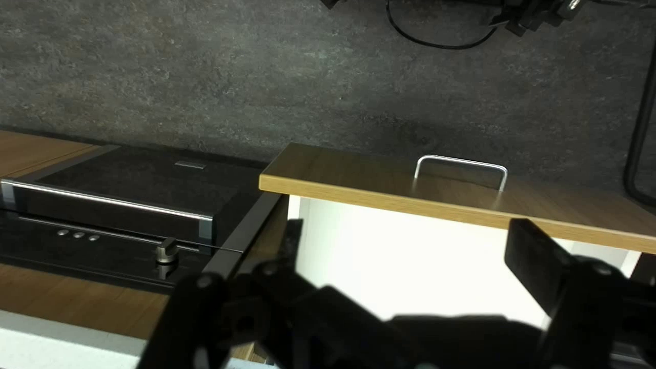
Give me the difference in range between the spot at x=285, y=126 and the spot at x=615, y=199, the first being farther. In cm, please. about 80.9cm
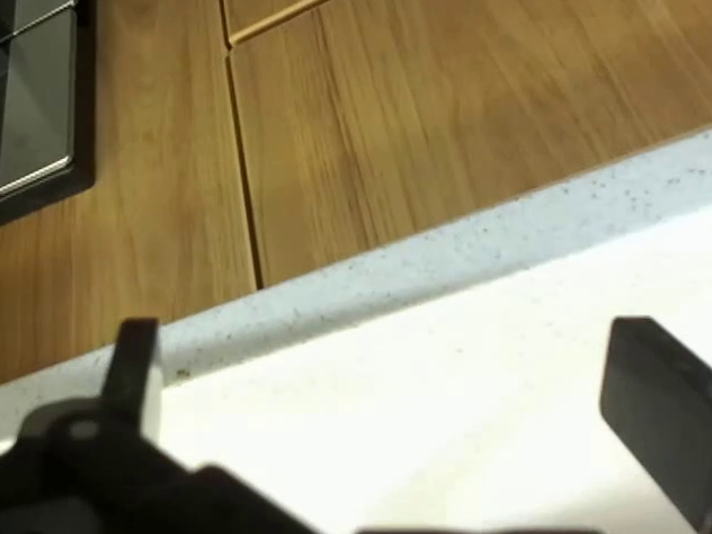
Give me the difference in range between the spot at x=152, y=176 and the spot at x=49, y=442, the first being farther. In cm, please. about 28.2cm
